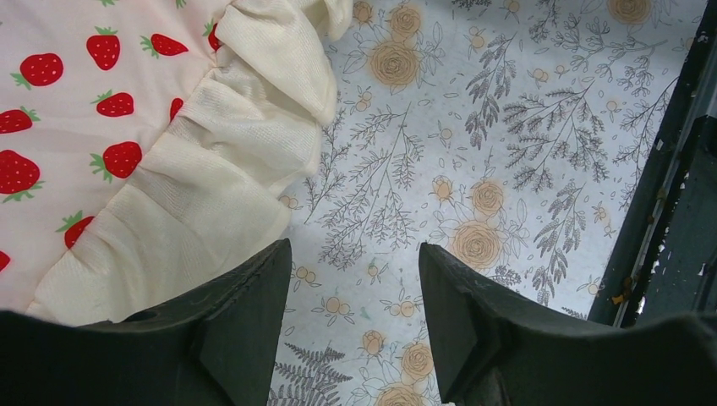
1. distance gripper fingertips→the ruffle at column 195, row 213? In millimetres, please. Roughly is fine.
88
